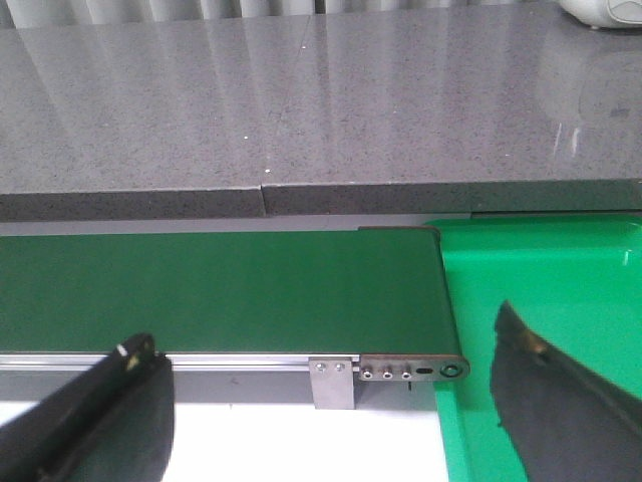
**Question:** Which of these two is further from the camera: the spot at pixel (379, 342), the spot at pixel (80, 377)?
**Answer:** spot at pixel (379, 342)

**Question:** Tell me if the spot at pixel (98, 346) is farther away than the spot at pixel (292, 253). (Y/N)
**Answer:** N

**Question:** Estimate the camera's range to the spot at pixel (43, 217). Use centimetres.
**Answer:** 56

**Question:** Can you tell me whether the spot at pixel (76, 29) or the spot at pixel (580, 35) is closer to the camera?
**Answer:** spot at pixel (580, 35)

